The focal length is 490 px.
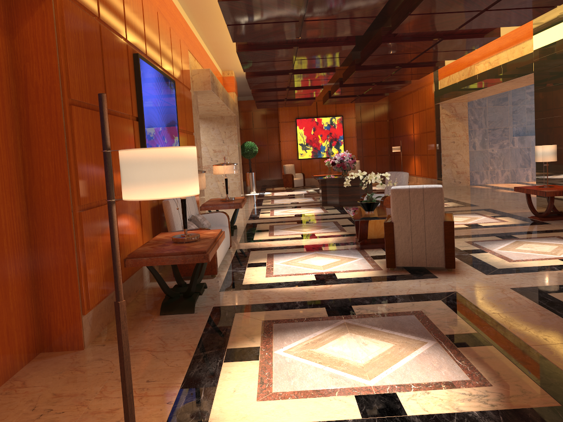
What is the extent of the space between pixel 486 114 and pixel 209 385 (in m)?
15.4

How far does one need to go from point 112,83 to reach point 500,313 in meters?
3.96

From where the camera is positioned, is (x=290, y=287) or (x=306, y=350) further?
(x=290, y=287)

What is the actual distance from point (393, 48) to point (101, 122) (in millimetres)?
8349

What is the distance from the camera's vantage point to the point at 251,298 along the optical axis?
4.77 metres

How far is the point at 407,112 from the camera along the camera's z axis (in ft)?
64.2

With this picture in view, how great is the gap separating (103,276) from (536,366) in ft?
10.6

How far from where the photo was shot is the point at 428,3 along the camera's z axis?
21.3 ft

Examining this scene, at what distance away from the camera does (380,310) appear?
4185 millimetres

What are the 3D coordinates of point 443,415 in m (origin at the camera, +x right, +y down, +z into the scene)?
(0.83, 1.15, 2.49)

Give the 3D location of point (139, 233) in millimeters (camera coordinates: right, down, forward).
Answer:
(-1507, 450, 5185)

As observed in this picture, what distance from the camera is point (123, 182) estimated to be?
1.85m

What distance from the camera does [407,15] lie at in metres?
7.13

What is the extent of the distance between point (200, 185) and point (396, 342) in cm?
221

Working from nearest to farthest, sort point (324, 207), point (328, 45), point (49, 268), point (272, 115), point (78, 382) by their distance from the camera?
point (78, 382), point (49, 268), point (328, 45), point (324, 207), point (272, 115)

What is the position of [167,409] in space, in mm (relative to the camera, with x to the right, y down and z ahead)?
(-634, 1218, 2720)

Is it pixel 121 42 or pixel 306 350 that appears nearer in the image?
pixel 306 350

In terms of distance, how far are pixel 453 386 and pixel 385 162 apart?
20.6 metres

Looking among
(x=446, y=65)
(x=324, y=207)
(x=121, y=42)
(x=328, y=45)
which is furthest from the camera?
(x=446, y=65)

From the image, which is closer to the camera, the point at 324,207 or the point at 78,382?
the point at 78,382

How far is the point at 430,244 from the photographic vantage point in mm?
5295

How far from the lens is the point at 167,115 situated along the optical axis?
21.9 ft

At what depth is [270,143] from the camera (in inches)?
895
